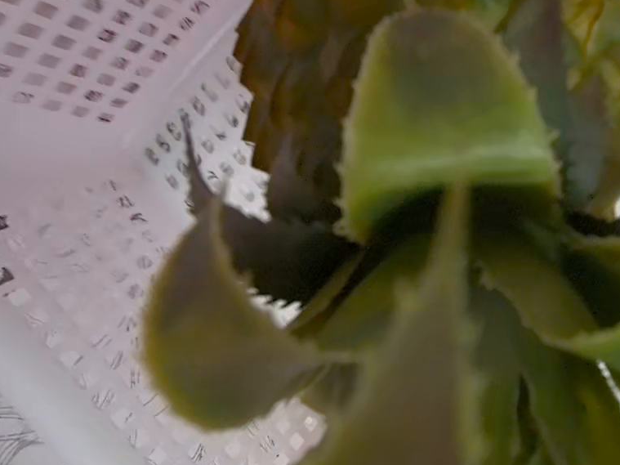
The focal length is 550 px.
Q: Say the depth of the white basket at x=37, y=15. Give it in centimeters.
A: 25.4 centimeters
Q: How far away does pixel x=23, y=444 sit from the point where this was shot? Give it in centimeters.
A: 40.6 centimeters
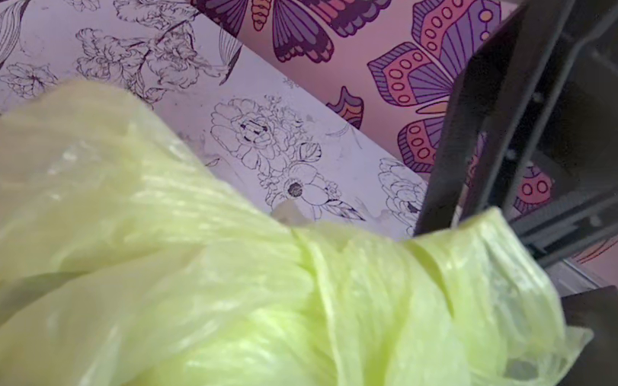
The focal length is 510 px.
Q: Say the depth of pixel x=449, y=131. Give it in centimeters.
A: 20.3 centimeters
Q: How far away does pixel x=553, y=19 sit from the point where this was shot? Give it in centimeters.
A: 16.1 centimeters
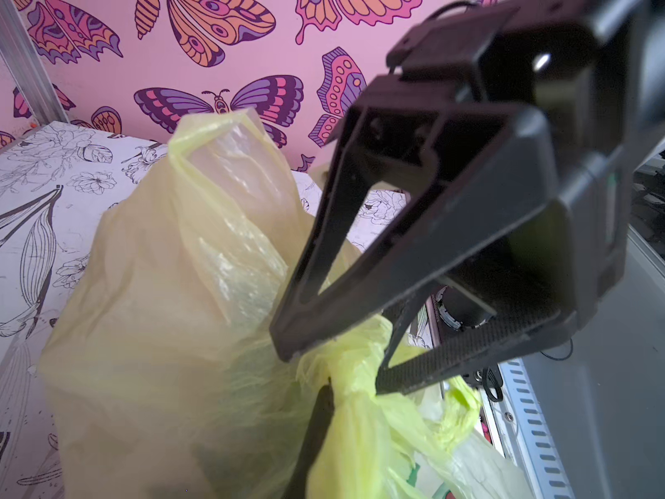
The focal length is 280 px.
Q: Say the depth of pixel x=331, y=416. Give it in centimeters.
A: 7.8 centimeters
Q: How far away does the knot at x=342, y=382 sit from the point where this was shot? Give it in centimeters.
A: 9.1 centimeters
